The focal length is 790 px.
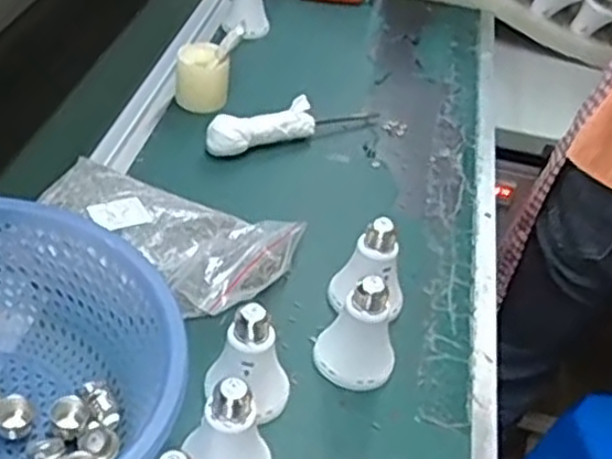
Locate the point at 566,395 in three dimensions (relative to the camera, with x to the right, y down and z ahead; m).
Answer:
(0.368, 0.235, 1.151)

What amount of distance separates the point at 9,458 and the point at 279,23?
0.825m

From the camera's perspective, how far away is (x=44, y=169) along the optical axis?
1377mm

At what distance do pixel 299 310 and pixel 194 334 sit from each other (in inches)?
3.81

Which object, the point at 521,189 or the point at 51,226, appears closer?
the point at 51,226

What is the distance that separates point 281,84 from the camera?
3.943 ft

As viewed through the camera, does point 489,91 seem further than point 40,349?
Yes

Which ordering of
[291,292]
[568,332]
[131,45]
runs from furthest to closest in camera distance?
[131,45]
[568,332]
[291,292]

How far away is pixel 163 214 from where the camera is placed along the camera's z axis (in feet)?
2.366

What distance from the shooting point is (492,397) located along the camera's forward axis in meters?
0.648

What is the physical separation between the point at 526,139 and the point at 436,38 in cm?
19.8

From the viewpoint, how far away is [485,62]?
1.126 metres

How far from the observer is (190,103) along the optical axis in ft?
3.022

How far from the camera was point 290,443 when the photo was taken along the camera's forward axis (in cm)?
59.2

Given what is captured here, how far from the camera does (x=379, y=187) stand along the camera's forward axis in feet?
2.826

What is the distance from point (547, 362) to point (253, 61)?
0.607 m

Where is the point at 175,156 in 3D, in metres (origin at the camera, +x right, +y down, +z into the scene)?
(-0.143, -0.080, 0.861)

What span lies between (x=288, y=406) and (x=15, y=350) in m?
0.218

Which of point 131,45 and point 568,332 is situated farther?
point 131,45

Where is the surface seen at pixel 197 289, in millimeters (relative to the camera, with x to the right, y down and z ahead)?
(-92, 51, 666)

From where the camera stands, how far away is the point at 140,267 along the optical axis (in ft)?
1.886

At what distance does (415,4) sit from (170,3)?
16.48 inches

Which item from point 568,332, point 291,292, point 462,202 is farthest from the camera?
point 568,332
